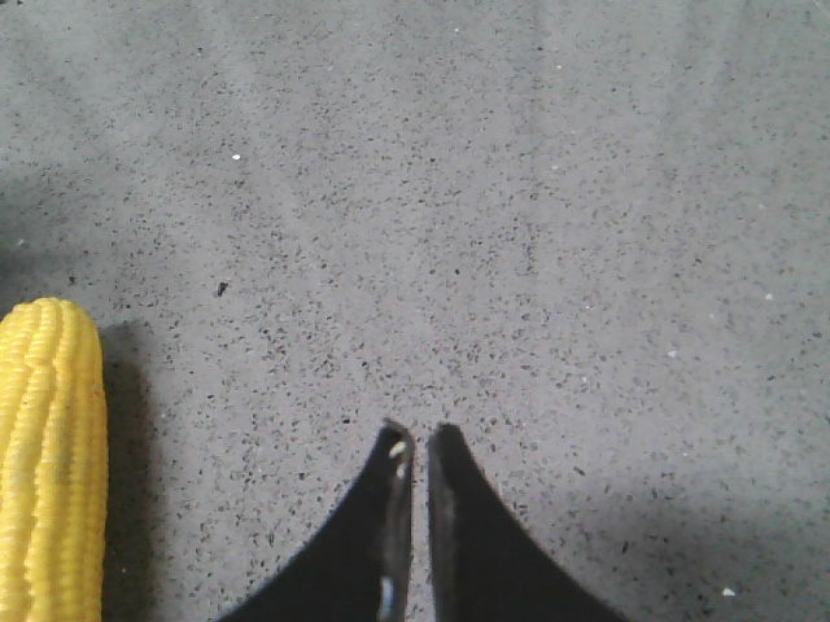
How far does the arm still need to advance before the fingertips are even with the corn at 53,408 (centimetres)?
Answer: 9.2 cm
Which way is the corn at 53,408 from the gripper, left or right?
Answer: Left
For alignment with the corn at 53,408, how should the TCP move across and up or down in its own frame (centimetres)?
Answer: 12.3 cm left, 4.0 cm down
